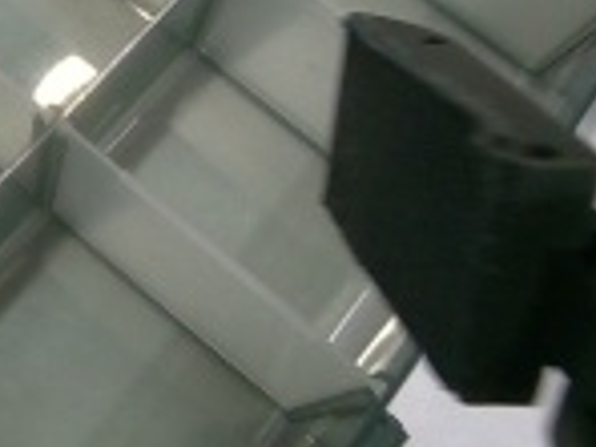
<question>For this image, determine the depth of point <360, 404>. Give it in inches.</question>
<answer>5.4 in</answer>
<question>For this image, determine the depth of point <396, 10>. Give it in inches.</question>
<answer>8.2 in</answer>
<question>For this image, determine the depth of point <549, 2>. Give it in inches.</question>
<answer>7.6 in</answer>
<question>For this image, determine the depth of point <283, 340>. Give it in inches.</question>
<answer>5.6 in</answer>
